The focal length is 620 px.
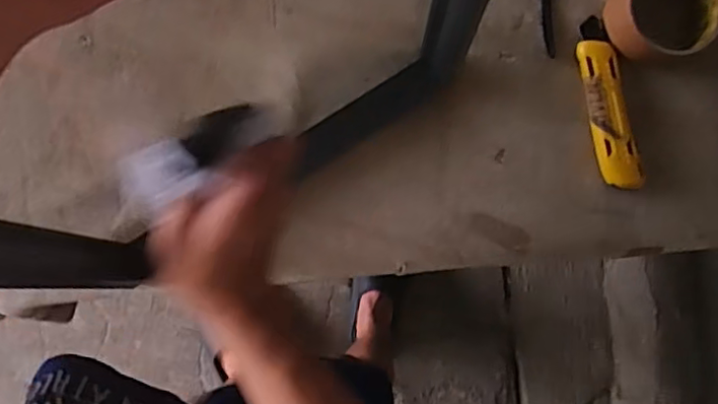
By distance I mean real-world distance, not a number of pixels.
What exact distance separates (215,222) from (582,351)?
1.159 meters

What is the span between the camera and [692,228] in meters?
0.538

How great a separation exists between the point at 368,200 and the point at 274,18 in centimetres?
16.3

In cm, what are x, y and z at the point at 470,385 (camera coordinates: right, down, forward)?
(23.4, 38.5, 129.1)

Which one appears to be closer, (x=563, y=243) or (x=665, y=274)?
(x=563, y=243)

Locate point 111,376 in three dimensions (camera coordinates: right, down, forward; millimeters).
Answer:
(-275, 195, 723)

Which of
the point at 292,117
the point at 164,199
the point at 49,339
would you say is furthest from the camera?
the point at 49,339

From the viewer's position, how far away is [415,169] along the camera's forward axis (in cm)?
51.0

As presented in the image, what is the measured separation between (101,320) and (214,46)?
89.4cm

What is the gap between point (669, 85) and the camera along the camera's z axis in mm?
530

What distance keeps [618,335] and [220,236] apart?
1.178 meters

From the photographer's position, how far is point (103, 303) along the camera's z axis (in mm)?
1222

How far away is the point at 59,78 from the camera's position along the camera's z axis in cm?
49.7

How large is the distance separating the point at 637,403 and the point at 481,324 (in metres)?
0.397

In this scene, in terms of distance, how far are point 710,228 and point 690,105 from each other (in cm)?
11.4

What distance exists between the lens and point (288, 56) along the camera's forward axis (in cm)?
50.1

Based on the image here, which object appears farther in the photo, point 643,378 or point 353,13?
point 643,378

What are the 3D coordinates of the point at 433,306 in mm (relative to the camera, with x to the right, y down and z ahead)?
(155, 215, 1277)

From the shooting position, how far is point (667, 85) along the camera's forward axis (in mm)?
530

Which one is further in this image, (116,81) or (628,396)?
(628,396)

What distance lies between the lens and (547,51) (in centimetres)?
51.8

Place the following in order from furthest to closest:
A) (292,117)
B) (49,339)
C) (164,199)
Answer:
(49,339)
(292,117)
(164,199)

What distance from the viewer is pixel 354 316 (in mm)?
1216
